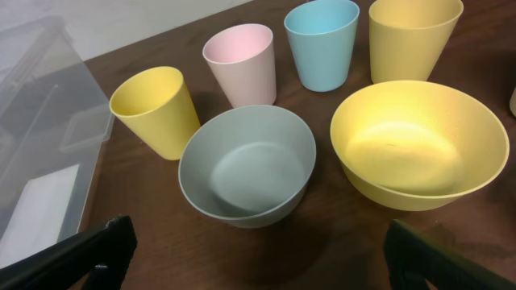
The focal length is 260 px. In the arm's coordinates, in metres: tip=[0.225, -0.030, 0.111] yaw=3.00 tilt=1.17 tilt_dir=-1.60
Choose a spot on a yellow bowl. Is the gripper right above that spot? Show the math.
Yellow bowl: at (418, 145)
Spot straight below the gripper: below the picture
Error right in the picture ≈ 0.123 m
Error up in the picture ≈ 0.124 m
Picture right, in the arm's axes = (cos(yaw), sin(yaw)) = (cos(3.00), sin(3.00)) = (-0.990, 0.141)
Picture up, in the arm's axes = (-sin(yaw), cos(yaw)) = (-0.141, -0.990)
Move = error right · picture right + error up · picture up = 0.123 · (-0.990, 0.141) + 0.124 · (-0.141, -0.990) = (-0.139, -0.105) m
Target = tip + move = (0.225, -0.030) + (-0.139, -0.105) = (0.086, -0.135) m
Length of the move = √((-0.139)² + (-0.105)²) = 0.174 m
Lined up (within 0.02 m)? 0.174 ≥ 0.02, so no
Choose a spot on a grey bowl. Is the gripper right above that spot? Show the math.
Grey bowl: at (246, 165)
Spot straight below the gripper: below the picture
Error right in the picture ≈ -0.042 m
Error up in the picture ≈ 0.126 m
Picture right, in the arm's axes = (cos(yaw), sin(yaw)) = (cos(3.00), sin(3.00)) = (-0.990, 0.141)
Picture up, in the arm's axes = (-sin(yaw), cos(yaw)) = (-0.141, -0.990)
Move = error right · picture right + error up · picture up = -0.042 · (-0.990, 0.141) + 0.126 · (-0.141, -0.990) = (0.024, -0.131) m
Target = tip + move = (0.225, -0.030) + (0.024, -0.131) = (0.249, -0.161) m
Length of the move = √(0.024² + (-0.131)²) = 0.133 m
Lined up (within 0.02 m)? 0.133 ≥ 0.02, so no
